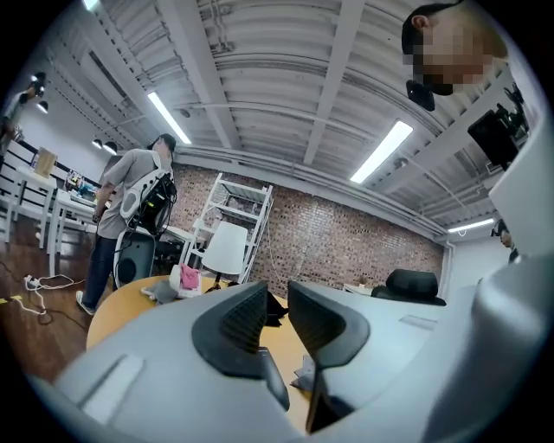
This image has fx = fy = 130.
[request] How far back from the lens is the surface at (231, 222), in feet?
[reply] 9.1
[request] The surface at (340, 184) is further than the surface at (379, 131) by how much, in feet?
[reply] 3.6
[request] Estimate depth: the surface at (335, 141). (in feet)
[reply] 6.2
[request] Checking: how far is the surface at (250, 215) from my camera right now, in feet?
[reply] 6.8
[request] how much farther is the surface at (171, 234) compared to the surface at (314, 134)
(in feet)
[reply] 1.5
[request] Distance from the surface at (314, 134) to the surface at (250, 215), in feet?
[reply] 5.3
